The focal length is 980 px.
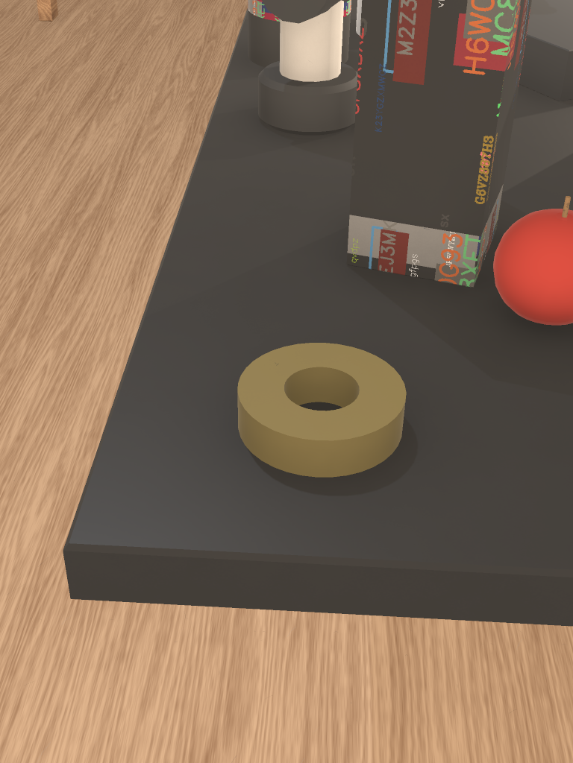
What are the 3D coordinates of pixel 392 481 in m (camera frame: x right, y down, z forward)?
(0.043, 0.041, 0.395)

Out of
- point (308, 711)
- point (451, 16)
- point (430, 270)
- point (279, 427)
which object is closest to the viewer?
point (279, 427)

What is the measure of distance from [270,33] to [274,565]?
0.575 m

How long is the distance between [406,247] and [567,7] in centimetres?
45.1

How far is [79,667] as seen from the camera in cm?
122.5

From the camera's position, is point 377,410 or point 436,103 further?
point 436,103

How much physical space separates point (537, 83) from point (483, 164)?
1.128 ft

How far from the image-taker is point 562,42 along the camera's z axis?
2.516 ft

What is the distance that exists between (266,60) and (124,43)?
2.780 m

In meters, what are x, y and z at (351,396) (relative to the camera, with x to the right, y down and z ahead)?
(0.029, 0.007, 0.428)

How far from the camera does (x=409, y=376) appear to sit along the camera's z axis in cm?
45.7

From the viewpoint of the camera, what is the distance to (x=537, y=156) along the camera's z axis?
68.0cm

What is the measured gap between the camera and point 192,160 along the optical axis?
2559 mm

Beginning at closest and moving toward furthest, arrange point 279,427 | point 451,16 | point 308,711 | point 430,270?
point 279,427
point 451,16
point 430,270
point 308,711

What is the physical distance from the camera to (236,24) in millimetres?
3615

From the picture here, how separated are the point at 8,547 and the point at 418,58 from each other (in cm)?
110.4

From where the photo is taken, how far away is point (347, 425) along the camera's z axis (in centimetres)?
39.4

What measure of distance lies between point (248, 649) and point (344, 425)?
0.921 metres

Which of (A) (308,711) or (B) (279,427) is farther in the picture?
(A) (308,711)

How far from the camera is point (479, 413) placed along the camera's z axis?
434 millimetres

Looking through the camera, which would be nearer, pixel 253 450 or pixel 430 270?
pixel 253 450

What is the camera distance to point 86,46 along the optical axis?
336.4 cm

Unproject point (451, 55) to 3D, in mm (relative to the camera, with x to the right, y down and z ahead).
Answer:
(78, -154, 463)
